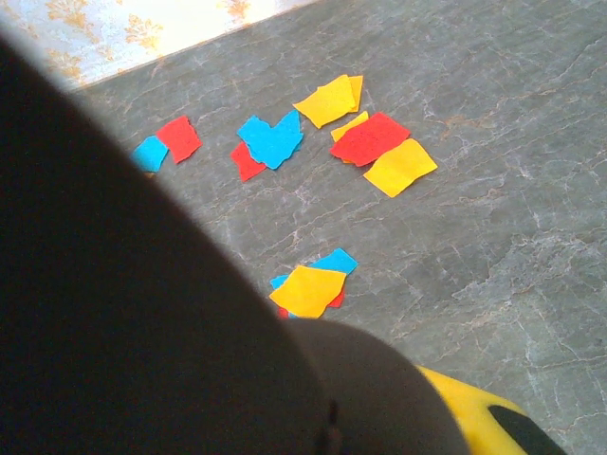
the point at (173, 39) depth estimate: 20.8 in
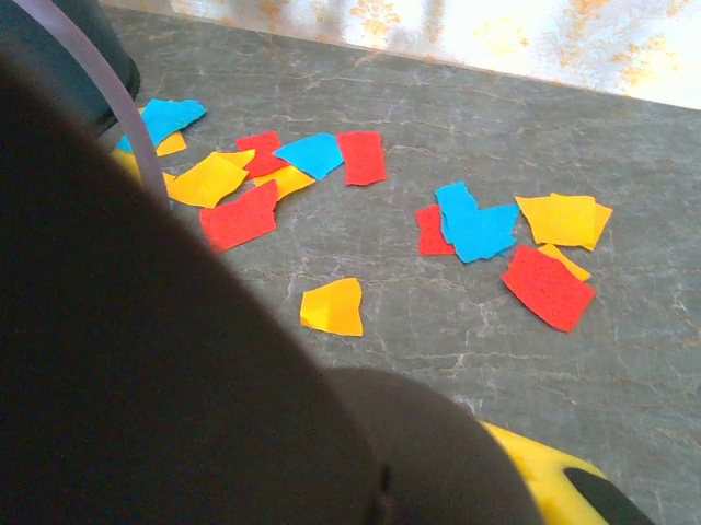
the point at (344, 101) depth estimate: 18.1 in
